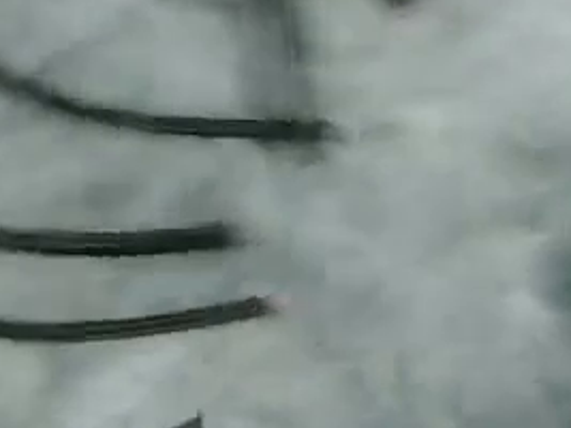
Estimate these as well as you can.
Find the depth of the point at (93, 163). Measure in mm. A rough figure will do. I'd estimate 185 millimeters.
Can you tell how far the point at (298, 157) is from the camera? Measure in mm. A rough figure will do. 179 millimeters from the camera.
Estimate how far from the lens the point at (60, 215) is. Measure in mm. A rough figure will do. I'd estimate 185 millimeters.
Tell me the distance between the camera and the point at (514, 88). Measure in mm. A rough figure will do. It's roughly 175 millimeters from the lens.
I want to know how far the point at (16, 319) is from the point at (39, 324). Measure in mm. A rough figure will do. Best guess: 6 millimeters.
What is the distance between the camera and the point at (276, 101)? Measure in mm. A rough figure will do. Depth: 181 millimeters.
For this image, determine the depth of the point at (39, 324). Measure in mm. A rough figure will do. About 180 millimeters.
130 millimeters — is the point at (16, 319) closer than that to the camera? True or false? false
